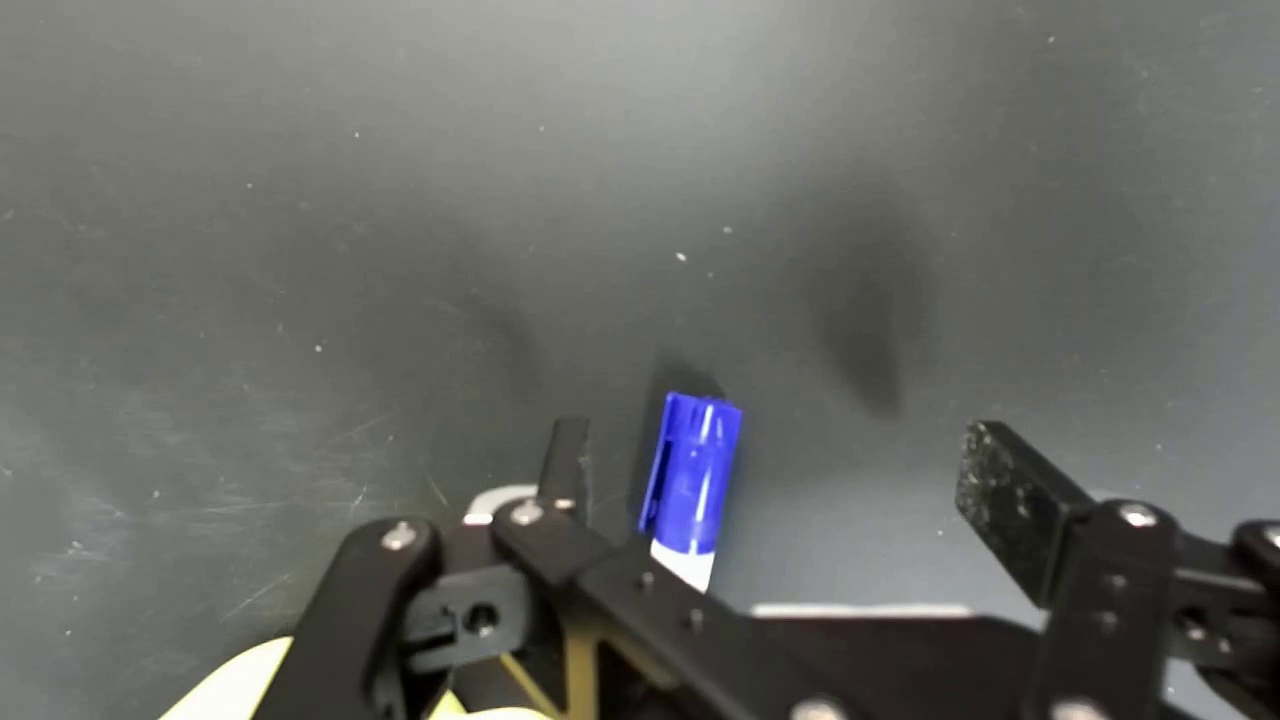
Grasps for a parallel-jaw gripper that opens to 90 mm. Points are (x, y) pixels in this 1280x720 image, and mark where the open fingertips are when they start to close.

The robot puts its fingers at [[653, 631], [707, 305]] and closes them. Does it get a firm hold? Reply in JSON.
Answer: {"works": true}

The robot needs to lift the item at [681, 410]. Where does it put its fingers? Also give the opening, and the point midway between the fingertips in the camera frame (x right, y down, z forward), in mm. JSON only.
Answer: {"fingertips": [[628, 620], [755, 312]], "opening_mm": 88, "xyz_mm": [12, 28, 189]}

